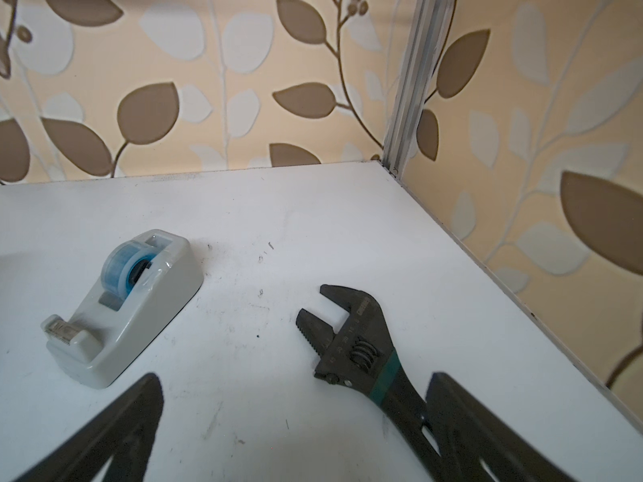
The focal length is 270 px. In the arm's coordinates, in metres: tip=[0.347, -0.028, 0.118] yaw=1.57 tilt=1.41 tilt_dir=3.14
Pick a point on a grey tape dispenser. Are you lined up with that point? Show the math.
Grey tape dispenser: pixel (125, 308)
Where the gripper would land if it went straight down: below the image
Offset right in the image ~ -0.124 m
Offset up in the image ~ 0.089 m
Image right, in the arm's axes = (cos(yaw), sin(yaw)) = (cos(1.57), sin(1.57)) = (0.001, 1.000)
Image up, in the arm's axes = (-sin(yaw), cos(yaw)) = (-1.000, 0.001)
Move = offset right * image right + offset up * image up = -0.124 * (0.001, 1.000) + 0.089 * (-1.000, 0.001) = (-0.089, -0.124) m
Goal = tip + move = (0.347, -0.028) + (-0.089, -0.124) = (0.258, -0.152) m
Length of the move = sqrt((-0.089)**2 + (-0.124)**2) = 0.153 m
Lined up (within 0.02 m)? 0.153 >= 0.02, so no
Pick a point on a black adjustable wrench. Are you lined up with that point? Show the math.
Black adjustable wrench: pixel (355, 342)
Where the gripper would land if it went straight down: below the image
Offset right in the image ~ 0.053 m
Offset up in the image ~ 0.078 m
Image right, in the arm's axes = (cos(yaw), sin(yaw)) = (cos(1.57), sin(1.57)) = (0.001, 1.000)
Image up, in the arm's axes = (-sin(yaw), cos(yaw)) = (-1.000, 0.001)
Move = offset right * image right + offset up * image up = 0.053 * (0.001, 1.000) + 0.078 * (-1.000, 0.001) = (-0.078, 0.053) m
Goal = tip + move = (0.347, -0.028) + (-0.078, 0.053) = (0.269, 0.025) m
Length of the move = sqrt((-0.078)**2 + 0.053**2) = 0.094 m
Lined up (within 0.02 m)? 0.094 >= 0.02, so no
